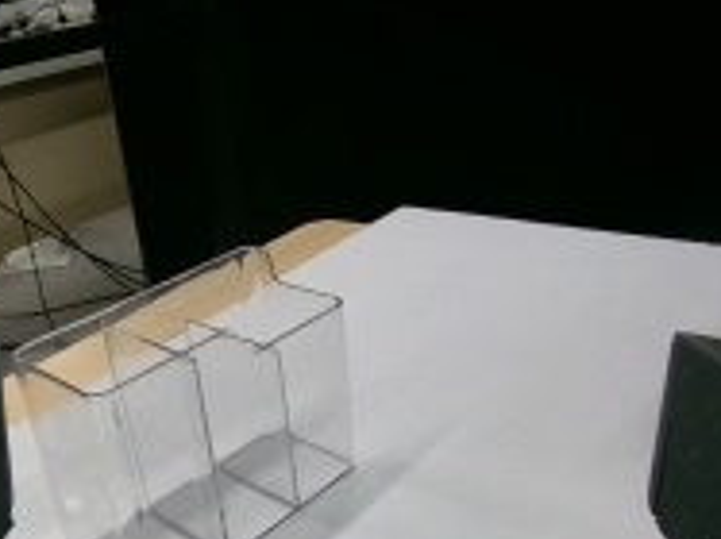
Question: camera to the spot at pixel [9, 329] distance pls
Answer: approximately 2112 millimetres

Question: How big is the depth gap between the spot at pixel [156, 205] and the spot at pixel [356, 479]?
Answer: approximately 1169 millimetres

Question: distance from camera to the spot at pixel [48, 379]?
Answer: approximately 283 millimetres

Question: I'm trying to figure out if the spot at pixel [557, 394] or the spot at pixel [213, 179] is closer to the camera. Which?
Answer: the spot at pixel [557, 394]

